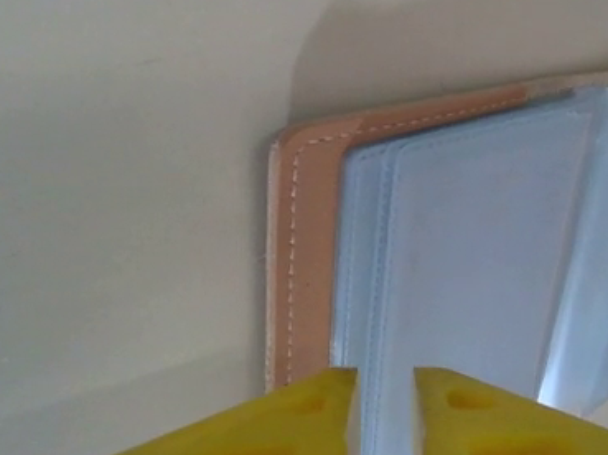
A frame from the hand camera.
Measured at the fingertips, my distance to the card holder located at (506, 241) is 5.4 centimeters.
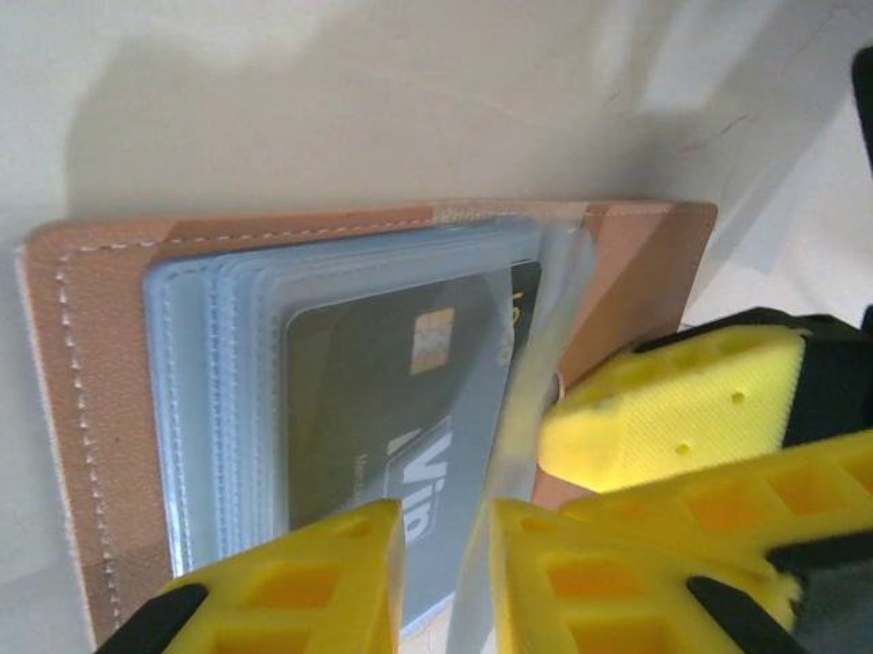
Measured at the fingertips, my distance to the card holder located at (96, 409) is 5.7 centimeters.
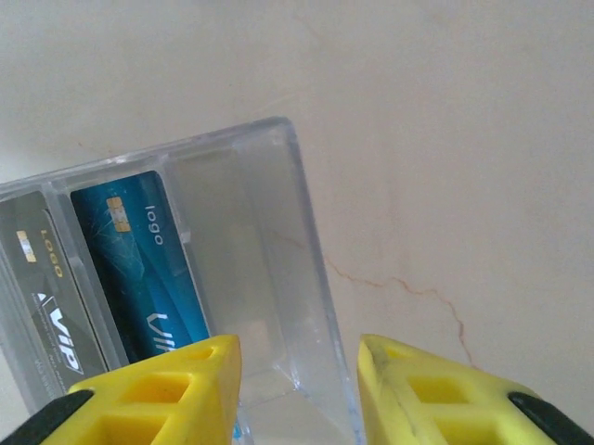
Measured at the fingertips, my distance to the blue card located at (139, 268) is 5.6 centimeters.
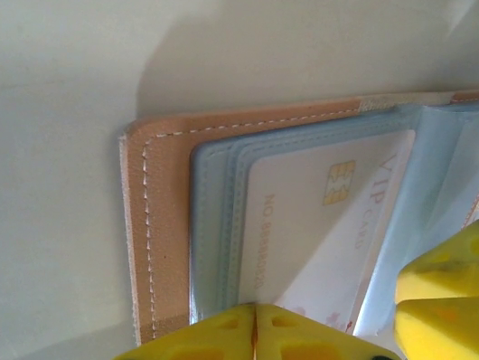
Measured at the fingertips, my distance to the open card holder located at (162, 217) is 4.2 centimeters.
